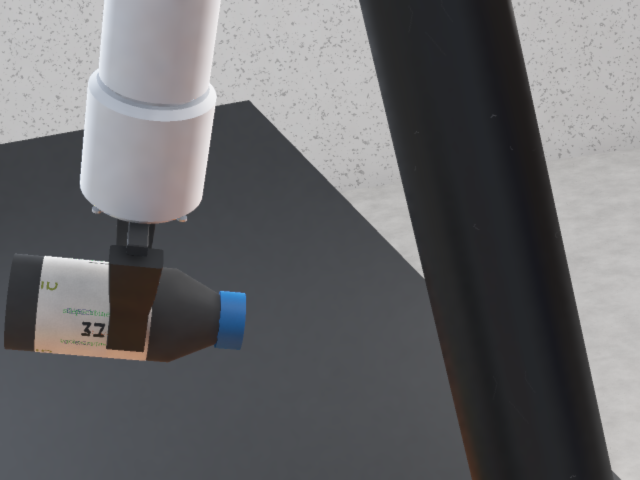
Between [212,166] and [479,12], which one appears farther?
[212,166]

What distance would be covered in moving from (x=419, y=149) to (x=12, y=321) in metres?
0.291

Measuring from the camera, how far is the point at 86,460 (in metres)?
0.903

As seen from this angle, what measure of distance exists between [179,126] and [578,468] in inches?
9.56

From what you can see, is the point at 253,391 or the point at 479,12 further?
the point at 253,391

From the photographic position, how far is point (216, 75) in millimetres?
3752

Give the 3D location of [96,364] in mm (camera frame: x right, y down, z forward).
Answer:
(-188, 105, 1069)

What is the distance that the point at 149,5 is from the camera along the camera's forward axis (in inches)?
21.17

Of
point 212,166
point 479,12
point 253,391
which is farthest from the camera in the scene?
point 212,166

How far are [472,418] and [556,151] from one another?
11.619 feet

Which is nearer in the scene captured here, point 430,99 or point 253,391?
point 430,99

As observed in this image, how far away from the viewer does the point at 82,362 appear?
1.077 metres

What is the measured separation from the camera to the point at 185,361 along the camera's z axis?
1.050 m

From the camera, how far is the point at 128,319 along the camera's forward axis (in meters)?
0.619

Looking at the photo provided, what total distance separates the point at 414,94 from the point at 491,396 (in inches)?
4.09

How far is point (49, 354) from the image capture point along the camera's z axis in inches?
43.49

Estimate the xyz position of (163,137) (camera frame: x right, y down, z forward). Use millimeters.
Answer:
(-70, -46, 569)

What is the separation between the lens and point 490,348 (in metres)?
0.419

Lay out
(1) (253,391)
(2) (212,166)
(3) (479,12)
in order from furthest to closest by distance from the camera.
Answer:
(2) (212,166) > (1) (253,391) > (3) (479,12)

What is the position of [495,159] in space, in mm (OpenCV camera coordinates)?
(56, -26, 407)

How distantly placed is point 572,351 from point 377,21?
0.418 ft

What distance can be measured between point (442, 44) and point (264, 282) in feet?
2.687

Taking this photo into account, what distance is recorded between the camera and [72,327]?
0.632m
